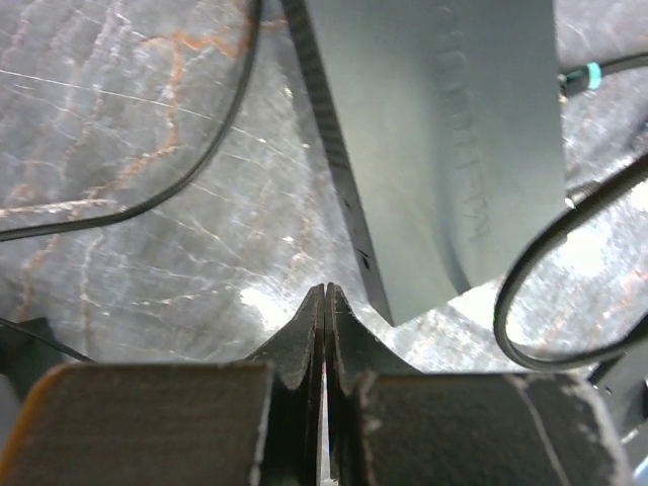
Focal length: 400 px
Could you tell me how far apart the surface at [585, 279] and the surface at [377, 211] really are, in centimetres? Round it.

roughly 17 cm

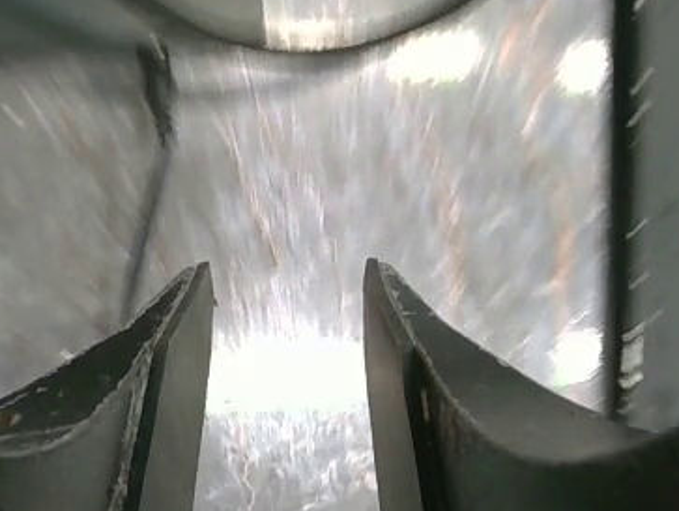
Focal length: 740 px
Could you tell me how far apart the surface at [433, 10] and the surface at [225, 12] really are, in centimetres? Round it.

roughly 8 cm

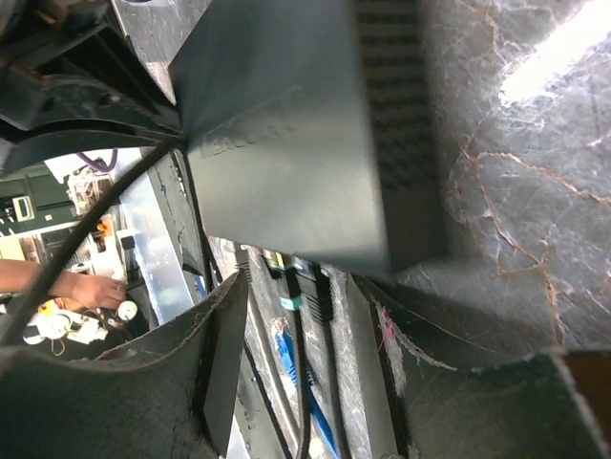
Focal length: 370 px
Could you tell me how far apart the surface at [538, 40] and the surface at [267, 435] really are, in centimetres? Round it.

roughly 33 cm

